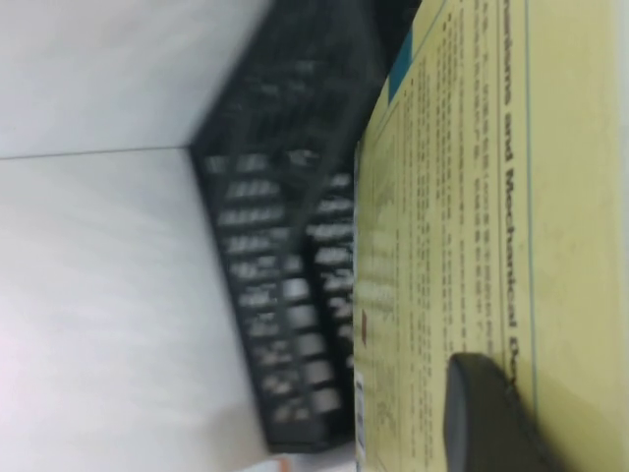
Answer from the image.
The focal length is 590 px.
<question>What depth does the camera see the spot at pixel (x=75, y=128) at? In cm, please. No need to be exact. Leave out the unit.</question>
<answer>46</answer>
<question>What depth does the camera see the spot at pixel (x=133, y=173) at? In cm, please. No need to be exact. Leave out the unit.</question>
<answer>52</answer>
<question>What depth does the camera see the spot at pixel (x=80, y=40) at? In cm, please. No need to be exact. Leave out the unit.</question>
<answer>36</answer>
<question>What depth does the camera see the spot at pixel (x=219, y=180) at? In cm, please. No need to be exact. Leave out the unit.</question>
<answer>52</answer>
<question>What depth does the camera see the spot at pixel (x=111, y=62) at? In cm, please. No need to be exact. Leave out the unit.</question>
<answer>39</answer>
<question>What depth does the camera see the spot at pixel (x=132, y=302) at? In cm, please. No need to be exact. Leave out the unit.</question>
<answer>48</answer>
